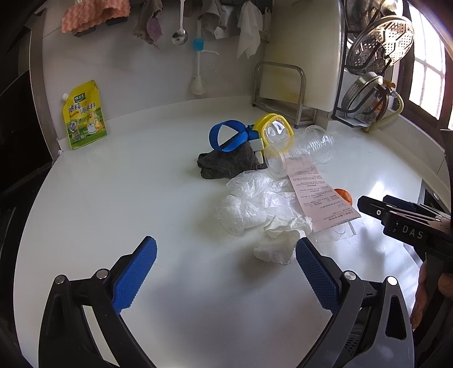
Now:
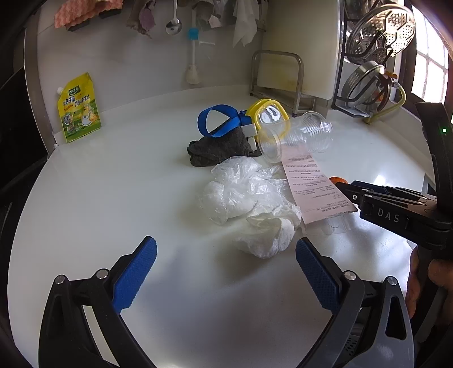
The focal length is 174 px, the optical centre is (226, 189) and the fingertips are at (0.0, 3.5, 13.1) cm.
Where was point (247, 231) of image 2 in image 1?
[264, 241]
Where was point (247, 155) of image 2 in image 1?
[255, 168]
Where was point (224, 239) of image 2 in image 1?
[240, 248]
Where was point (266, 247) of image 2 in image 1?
[286, 256]
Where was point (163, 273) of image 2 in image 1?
[170, 276]
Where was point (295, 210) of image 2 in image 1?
[308, 222]
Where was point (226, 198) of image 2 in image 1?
[242, 210]
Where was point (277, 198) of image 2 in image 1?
[287, 210]
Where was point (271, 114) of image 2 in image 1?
[277, 129]
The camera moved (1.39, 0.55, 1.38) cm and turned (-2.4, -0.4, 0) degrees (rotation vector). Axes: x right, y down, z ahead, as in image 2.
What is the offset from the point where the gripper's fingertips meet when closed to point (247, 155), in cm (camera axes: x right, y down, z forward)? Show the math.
Same point in image 1: (255, 168)
Lens distortion: small
With the camera's turn undone = (255, 168) rotated by (2.4, 0.4, 0) degrees = (256, 161)
Shift in x = 256 − 247 = 9 px, too small to triangulate
Depth by eye ≈ 22.0 cm
Right of the camera = (x − centre x) × depth ÷ focal length = (247 − 226) × 22.0 ÷ 174 = 2.7 cm
Down from the camera = (y − centre y) × depth ÷ focal length = (155 − 189) × 22.0 ÷ 174 = -4.3 cm
Offset = (right, down, depth) − fingertips = (2.7, -4.3, 22.0) − (0.0, 3.5, 13.1) = (2.7, -7.8, 8.9) cm
Would the fingertips close on that exact spot? no
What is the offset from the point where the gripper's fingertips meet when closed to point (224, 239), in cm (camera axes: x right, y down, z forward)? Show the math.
Same point in image 1: (240, 248)
Lens distortion: too large to triangulate
Depth by eye ≈ 15.6 cm
Right of the camera ≈ -0.3 cm
Down from the camera ≈ 4.6 cm
Offset = (right, down, depth) − fingertips = (-0.3, 4.6, 15.6) − (0.0, 3.5, 13.1) = (-0.3, 1.1, 2.5) cm
Would the fingertips close on that exact spot? no
